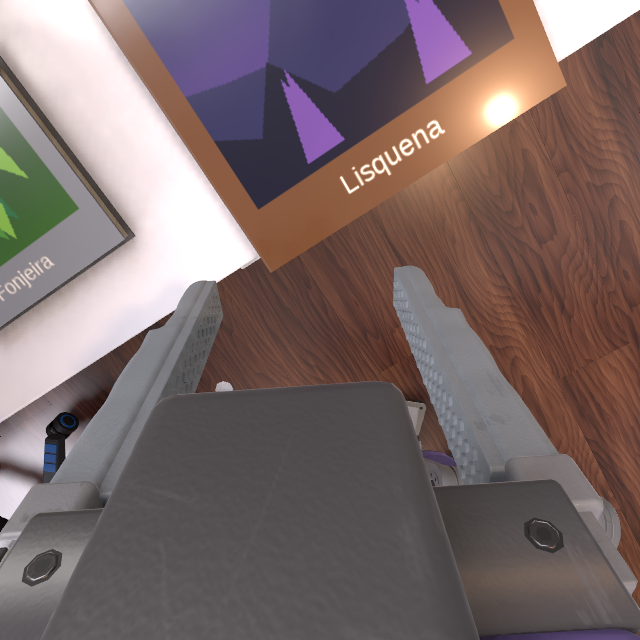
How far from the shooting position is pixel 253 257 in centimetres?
25.4

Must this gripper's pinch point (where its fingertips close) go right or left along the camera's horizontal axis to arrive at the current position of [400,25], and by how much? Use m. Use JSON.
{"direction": "right", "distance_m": 0.047}

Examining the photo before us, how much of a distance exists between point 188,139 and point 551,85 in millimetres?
198

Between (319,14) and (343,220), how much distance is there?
103mm

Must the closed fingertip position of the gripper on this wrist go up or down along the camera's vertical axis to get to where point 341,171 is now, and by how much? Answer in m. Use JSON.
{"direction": "up", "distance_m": 0.073}

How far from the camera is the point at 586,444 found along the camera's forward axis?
1.092 meters

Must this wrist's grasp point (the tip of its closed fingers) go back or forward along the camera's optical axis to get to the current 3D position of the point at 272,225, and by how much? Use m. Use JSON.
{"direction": "forward", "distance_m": 0.073}

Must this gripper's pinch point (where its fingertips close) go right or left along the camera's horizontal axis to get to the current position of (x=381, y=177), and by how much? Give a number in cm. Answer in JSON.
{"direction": "right", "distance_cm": 4.0}

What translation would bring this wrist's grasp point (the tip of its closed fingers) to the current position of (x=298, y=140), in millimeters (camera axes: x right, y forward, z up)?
(-6, 59, 88)

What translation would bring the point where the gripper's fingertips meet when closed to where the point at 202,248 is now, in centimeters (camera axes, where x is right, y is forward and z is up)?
(-6.7, 8.4, 3.3)

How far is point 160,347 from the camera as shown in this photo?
121 mm

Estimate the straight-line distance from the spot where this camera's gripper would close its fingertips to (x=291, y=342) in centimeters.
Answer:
84.8

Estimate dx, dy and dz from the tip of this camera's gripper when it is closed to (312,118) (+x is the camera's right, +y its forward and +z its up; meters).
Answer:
(0.001, 0.055, 0.098)

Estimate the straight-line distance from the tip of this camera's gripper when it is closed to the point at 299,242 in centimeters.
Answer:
8.4

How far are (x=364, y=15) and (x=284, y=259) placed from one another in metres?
0.132

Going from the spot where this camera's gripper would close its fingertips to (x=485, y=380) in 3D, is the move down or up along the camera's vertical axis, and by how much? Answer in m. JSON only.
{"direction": "down", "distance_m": 0.026}

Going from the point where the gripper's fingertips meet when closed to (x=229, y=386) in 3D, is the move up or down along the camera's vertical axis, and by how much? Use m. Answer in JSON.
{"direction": "down", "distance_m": 0.020}

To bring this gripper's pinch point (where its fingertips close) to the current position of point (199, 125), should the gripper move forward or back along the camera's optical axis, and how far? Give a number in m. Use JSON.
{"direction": "forward", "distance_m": 0.057}

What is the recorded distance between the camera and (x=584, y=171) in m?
0.884

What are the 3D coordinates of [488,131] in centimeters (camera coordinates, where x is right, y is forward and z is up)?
(9.2, 22.5, 10.3)
